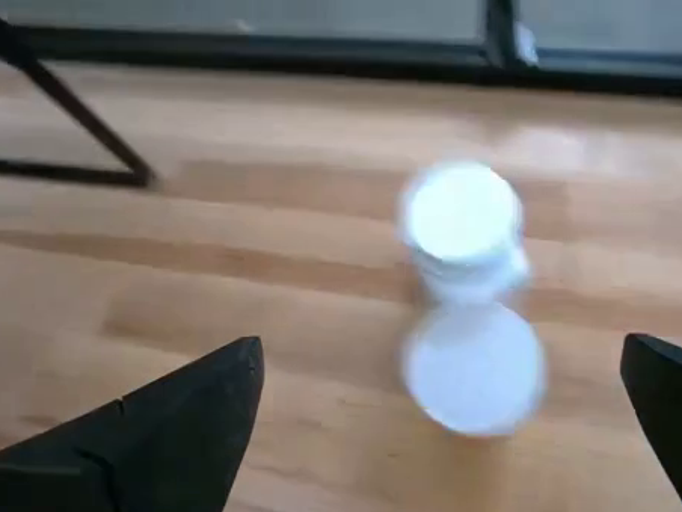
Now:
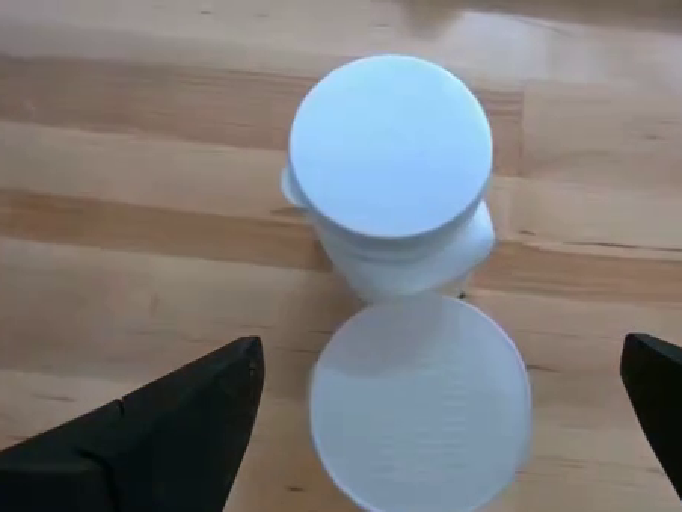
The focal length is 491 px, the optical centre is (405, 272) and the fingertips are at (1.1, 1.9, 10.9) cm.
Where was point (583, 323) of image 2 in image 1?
[609, 348]
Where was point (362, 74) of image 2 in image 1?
[445, 171]
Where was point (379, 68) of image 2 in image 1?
[453, 168]
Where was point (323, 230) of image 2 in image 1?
[418, 259]
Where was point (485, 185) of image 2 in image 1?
[515, 233]
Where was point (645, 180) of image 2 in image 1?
[661, 245]
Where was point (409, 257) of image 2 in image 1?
[470, 278]
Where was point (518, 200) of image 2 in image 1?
[562, 259]
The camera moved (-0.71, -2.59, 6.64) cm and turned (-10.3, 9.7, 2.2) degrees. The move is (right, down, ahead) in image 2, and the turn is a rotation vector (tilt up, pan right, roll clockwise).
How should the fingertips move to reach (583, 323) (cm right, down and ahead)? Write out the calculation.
Match in image 1: (609, 348)
Lens distortion: small
With the camera's turn undone = (609, 348) rotated by (10.3, -9.7, -2.2) degrees = (516, 251)
Parallax in y = 251 - 323 = -72 px
Pixels from centre = 251 - 272 = -21 px
Depth = (focal length × move down - pixels from centre × move ahead) / parallax = (491 × (-2.59) - (-21) × 6.64) / (-72) = (-1271.69 - (-139.44)) / (-72) = -1132.25 / (-72) = 15.7 cm
Right of the camera = (x - centre x) × depth / focal length = (583 - 405) × 15.7 / 491 = 5.7 cm
Down from the camera = (y - centre y) × depth / focal length = (323 - 272) × 15.7 / 491 = 1.6 cm
Offset = (right, down, depth) - fingertips = (5.7, 1.6, 15.7) - (1.1, 1.9, 10.9) = (4.6, -0.3, 4.8) cm
Between the fingers? no
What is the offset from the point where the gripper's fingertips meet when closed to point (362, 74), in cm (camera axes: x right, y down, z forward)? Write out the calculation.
Match in image 1: (445, 171)
Lens distortion: small
With the camera's turn undone = (445, 171) rotated by (10.3, -9.7, -2.2) degrees = (355, 74)
Parallax in x = 355 - 362 = -7 px, too small to triangulate
Depth by eye ≈ 9.7 cm
Right of the camera = (x - centre x) × depth / focal length = (362 - 405) × 9.7 / 491 = -0.8 cm
Down from the camera = (y - centre y) × depth / focal length = (74 - 272) × 9.7 / 491 = -3.9 cm
Offset = (right, down, depth) - fingertips = (-0.8, -3.9, 9.7) - (1.1, 1.9, 10.9) = (-1.9, -5.8, -1.2) cm
Between the fingers? no
